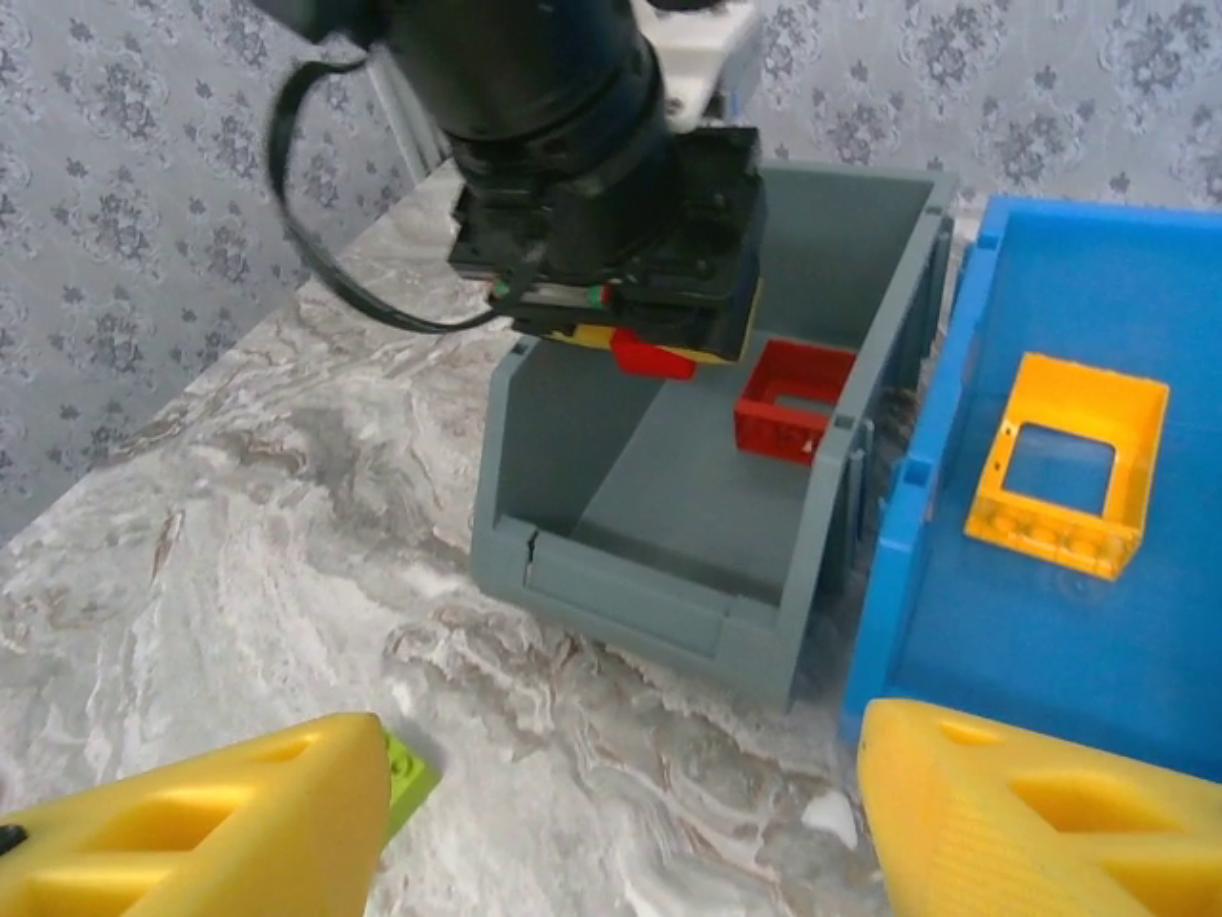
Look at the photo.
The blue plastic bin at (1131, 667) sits 30 cm from the camera.
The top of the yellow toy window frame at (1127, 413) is 4 cm above the work surface.
